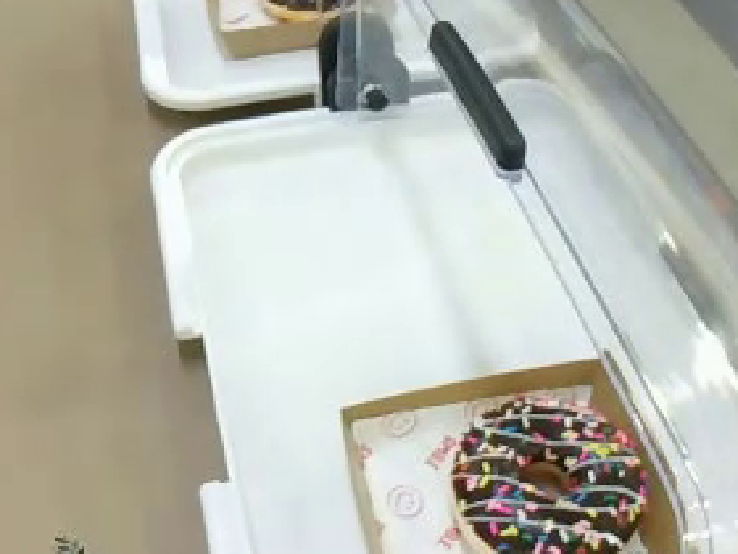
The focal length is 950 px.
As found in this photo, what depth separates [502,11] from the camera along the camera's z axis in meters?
0.455

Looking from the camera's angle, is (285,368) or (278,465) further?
(285,368)

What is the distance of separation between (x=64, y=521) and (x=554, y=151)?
0.301 m

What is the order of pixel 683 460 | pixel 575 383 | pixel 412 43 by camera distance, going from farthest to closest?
pixel 412 43
pixel 575 383
pixel 683 460

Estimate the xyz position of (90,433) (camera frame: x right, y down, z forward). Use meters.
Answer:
(-0.150, 0.085, 0.498)

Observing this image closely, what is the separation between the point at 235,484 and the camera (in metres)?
0.449

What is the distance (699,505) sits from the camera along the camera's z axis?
276 millimetres

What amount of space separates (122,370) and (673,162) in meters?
0.319

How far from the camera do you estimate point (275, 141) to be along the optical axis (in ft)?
2.087

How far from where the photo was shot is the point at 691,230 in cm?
35.6

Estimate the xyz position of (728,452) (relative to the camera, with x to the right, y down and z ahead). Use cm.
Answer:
(11.7, 5.5, 29.1)

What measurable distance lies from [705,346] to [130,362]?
33.4 cm

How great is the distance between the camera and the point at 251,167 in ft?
2.069

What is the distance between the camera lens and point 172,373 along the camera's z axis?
0.528 meters

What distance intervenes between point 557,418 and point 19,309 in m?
0.328

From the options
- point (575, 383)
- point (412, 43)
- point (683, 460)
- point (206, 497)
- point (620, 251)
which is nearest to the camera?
point (683, 460)

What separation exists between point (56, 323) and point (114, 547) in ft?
0.525

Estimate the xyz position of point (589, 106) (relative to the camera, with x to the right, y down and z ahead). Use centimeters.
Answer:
(9.6, -7.4, 40.6)

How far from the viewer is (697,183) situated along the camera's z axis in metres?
0.383

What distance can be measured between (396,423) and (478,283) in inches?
4.73

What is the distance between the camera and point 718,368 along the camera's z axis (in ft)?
1.009

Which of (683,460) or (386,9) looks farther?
(386,9)
